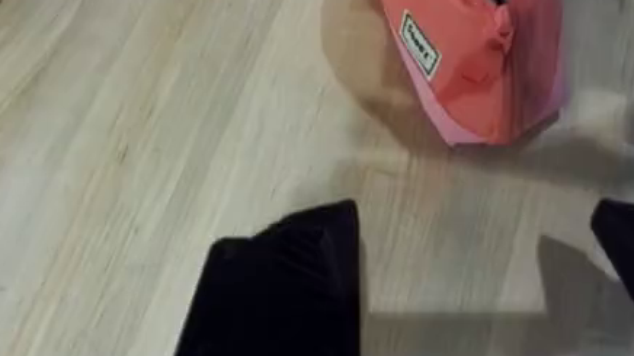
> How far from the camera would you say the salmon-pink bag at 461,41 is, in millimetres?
250
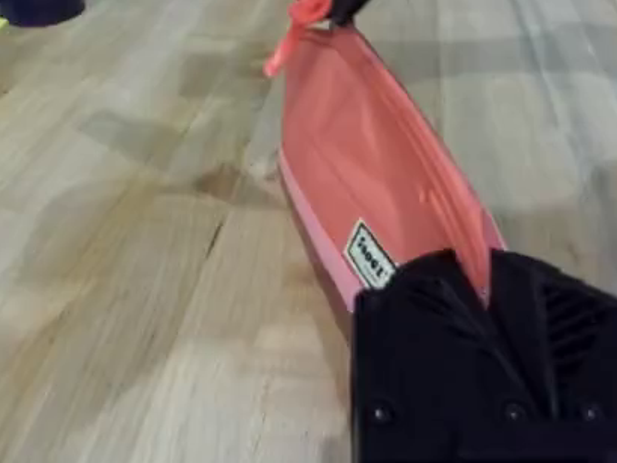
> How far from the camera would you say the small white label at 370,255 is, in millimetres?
223
